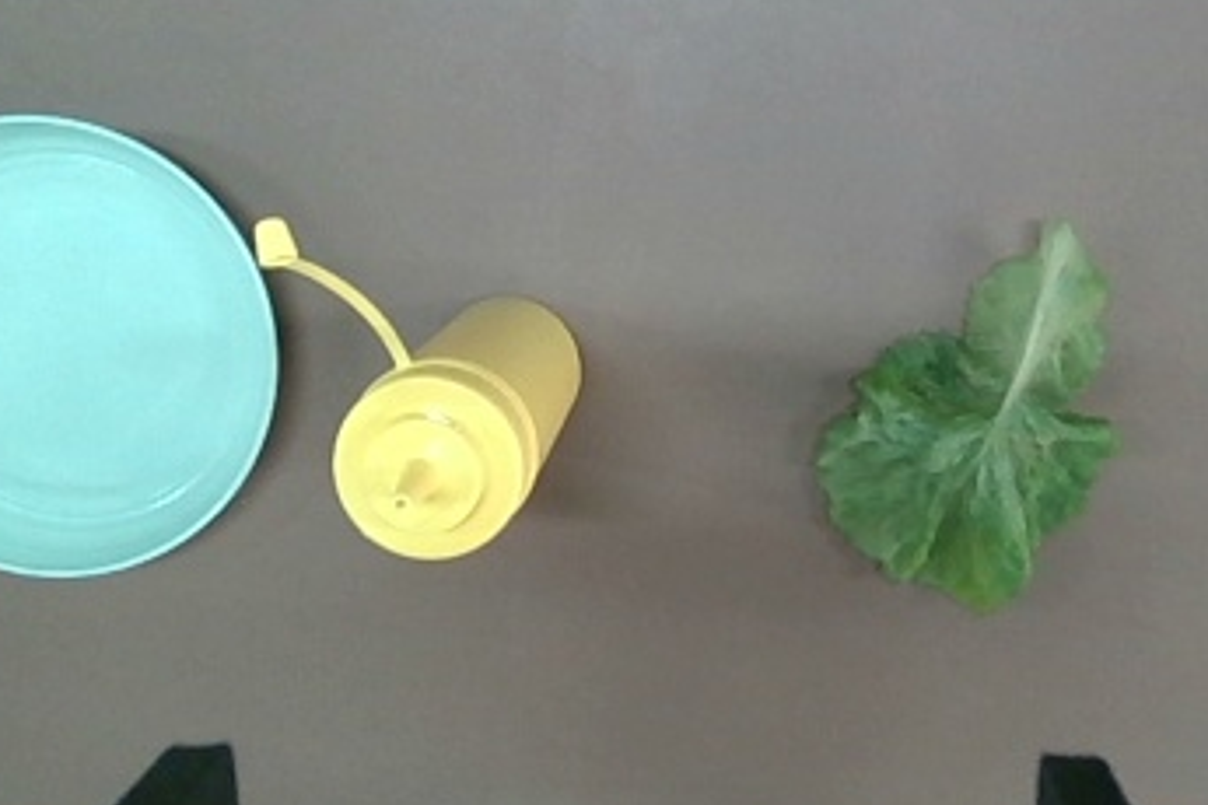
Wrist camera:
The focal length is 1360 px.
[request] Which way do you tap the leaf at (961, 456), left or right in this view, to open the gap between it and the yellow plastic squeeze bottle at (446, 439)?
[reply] right
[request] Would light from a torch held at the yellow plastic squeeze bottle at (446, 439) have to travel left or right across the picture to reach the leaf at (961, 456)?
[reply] right
